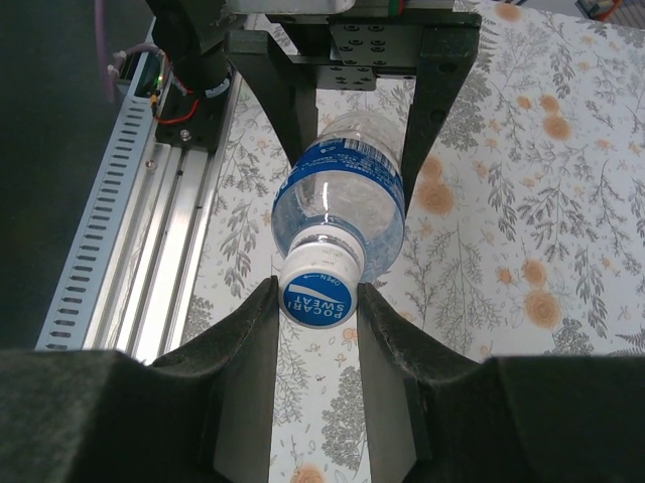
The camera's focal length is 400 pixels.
The surface at column 6, row 134 — depth?
Answer:
0.436 metres
The surface at column 72, row 181 vs the cap at pixel column 320, row 288: is the first one farther from the camera? Return a boolean.
Answer:
True
Quick one: the surface at column 574, row 215 nearer the lens than the surface at column 619, row 48? Return a boolean.
Answer:
True
how much further back is the surface at column 161, row 123 compared to the surface at column 126, row 308
Answer:
0.065 metres
Say how far the surface at column 574, row 215 is from the cap at pixel column 320, row 288.
Answer:
0.475 metres
